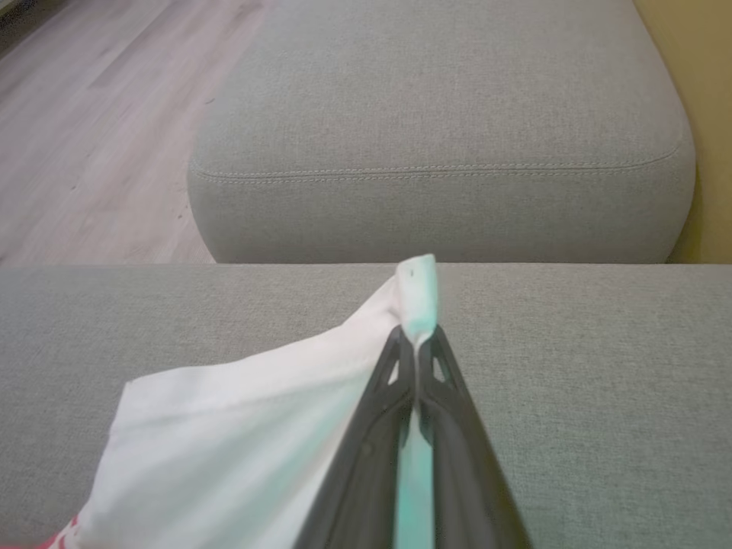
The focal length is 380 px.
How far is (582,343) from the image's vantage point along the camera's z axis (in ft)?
0.627

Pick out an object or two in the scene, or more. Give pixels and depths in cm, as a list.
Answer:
- separate grey cushion (441,114): 38.0 cm

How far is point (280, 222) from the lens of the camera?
421 mm

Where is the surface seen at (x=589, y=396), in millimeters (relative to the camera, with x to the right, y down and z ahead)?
(111, 61, 172)

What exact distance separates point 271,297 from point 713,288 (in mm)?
277

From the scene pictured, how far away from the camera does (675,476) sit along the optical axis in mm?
142

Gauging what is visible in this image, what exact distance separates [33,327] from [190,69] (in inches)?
55.45

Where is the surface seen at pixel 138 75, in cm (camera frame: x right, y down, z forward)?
(-82.9, -72.9, 151.6)

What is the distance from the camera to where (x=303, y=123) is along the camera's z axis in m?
0.419

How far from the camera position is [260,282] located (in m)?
0.280

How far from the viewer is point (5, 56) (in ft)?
6.871

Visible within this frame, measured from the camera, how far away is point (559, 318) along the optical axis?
0.204 metres

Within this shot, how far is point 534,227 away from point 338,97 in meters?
0.251

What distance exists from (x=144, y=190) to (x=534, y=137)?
1.017 meters

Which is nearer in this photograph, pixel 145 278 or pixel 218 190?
pixel 145 278

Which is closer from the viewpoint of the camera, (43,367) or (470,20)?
(43,367)

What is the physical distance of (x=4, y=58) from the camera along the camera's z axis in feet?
6.797

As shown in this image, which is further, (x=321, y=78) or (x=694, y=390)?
(x=321, y=78)
